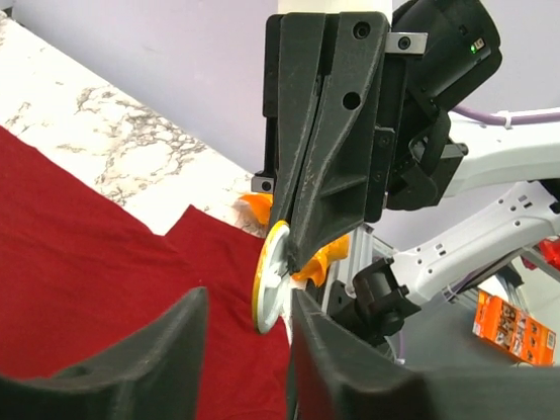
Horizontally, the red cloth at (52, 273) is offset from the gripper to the left.
